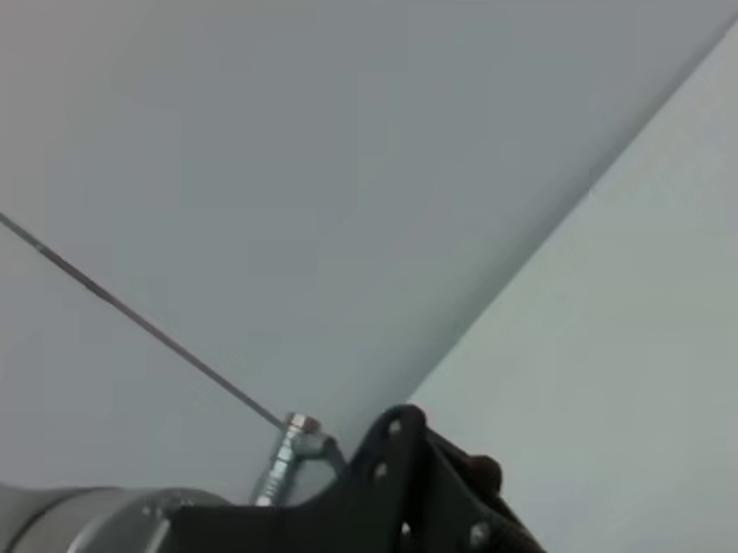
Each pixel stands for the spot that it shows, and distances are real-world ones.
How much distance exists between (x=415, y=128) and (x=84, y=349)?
0.221 metres

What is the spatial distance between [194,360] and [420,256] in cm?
14.4

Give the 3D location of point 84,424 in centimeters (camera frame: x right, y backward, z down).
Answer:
(-15.7, -72.6, 8.2)

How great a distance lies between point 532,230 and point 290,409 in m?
0.182

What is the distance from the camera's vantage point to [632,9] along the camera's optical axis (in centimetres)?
76.2

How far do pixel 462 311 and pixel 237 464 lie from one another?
0.162m

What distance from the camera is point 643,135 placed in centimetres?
75.9

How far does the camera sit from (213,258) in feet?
2.372

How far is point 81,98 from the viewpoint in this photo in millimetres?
678

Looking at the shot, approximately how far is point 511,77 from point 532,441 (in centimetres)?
22.9

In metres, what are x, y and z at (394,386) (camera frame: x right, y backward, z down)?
(0.015, -0.780, 0.067)

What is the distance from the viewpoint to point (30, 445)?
0.720 meters

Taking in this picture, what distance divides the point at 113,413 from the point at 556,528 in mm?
273

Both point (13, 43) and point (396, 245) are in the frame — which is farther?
point (396, 245)

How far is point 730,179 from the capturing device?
0.659 meters

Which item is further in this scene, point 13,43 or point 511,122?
point 511,122

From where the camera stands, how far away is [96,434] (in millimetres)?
730

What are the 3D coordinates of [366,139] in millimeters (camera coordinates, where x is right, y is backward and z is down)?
(-1, -733, -78)

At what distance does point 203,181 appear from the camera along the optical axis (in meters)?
0.710

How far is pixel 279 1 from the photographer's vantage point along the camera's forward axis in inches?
27.42
